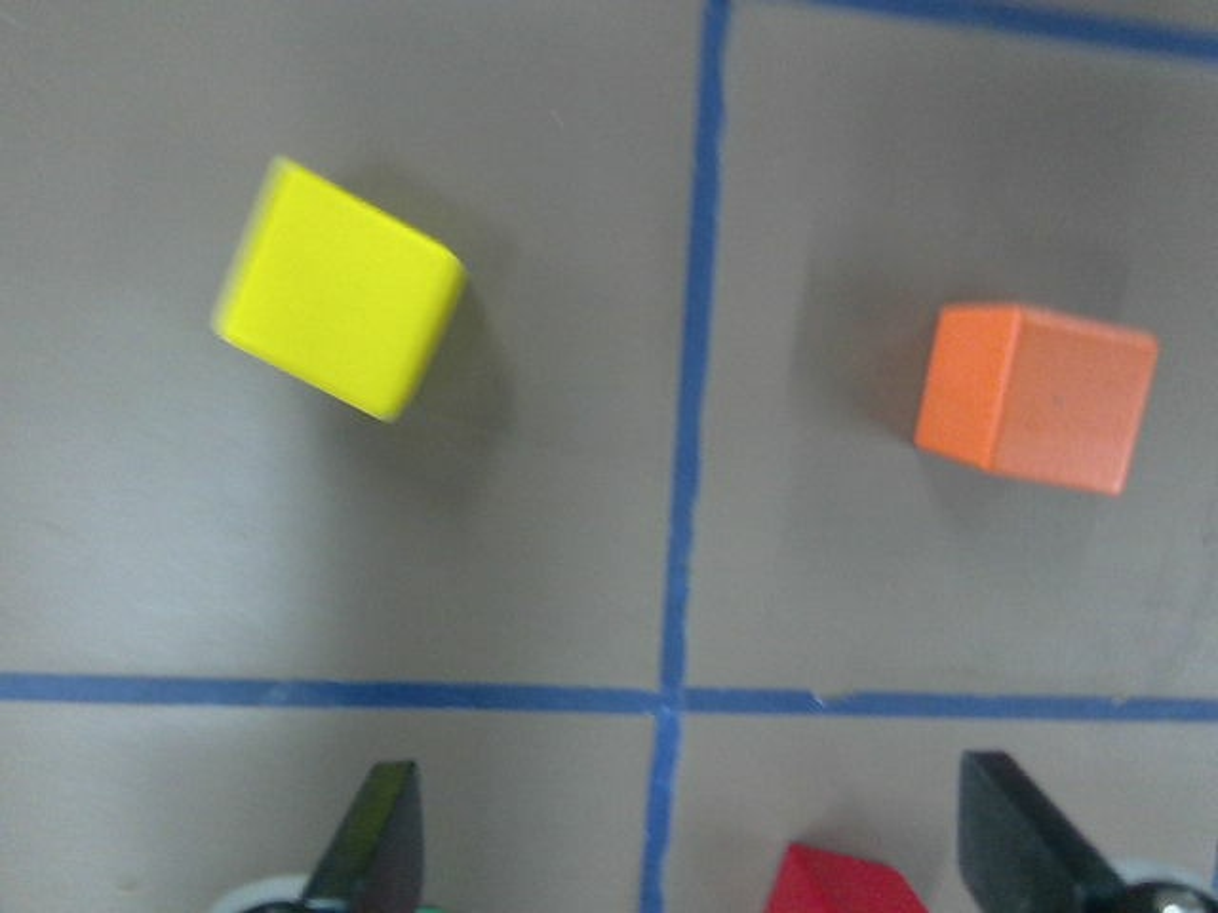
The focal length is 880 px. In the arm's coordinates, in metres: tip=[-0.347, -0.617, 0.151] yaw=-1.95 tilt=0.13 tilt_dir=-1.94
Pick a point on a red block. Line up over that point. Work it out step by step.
Red block: at (819, 883)
Spot straight below the gripper: (595, 575)
Gap right in the image ≈ 0.077 m
Gap up in the image ≈ -0.115 m
Image right, in the arm's axes = (cos(yaw), sin(yaw)) = (cos(-1.95), sin(-1.95)) = (-0.370, -0.929)
Image up, in the arm's axes = (-sin(yaw), cos(yaw)) = (0.929, -0.370)
Move = gap right × image right + gap up × image up = 0.077 × (-0.370, -0.929) + (-0.115) × (0.929, -0.370) = (-0.135, -0.029) m
Goal = tip + move = (-0.347, -0.617) + (-0.135, -0.029) = (-0.482, -0.646) m
Distance to move = √((-0.135)² + (-0.029)²) = 0.138 m
Lined up before the move (within 0.02 m)? 0.138 ≥ 0.02, so no
